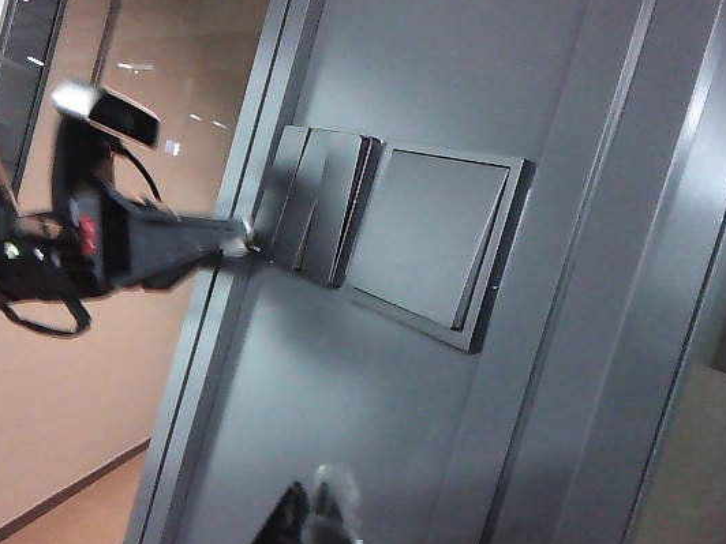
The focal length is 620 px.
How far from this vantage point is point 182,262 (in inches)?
15.55

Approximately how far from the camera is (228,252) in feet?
1.376

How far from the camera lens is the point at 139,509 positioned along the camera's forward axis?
502 mm

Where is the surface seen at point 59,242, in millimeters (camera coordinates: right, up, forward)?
(-179, 18, 370)

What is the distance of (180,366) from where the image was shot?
1.614 ft

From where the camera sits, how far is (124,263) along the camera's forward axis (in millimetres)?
382

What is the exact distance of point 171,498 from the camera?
482 millimetres

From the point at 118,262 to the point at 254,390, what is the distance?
141 mm

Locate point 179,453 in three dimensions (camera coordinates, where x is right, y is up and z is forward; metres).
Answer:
(-0.139, -0.138, 0.480)

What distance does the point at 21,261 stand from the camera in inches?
15.19

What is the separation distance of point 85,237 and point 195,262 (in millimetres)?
68

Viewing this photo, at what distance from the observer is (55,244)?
37.0 cm

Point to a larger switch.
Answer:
(440, 243)
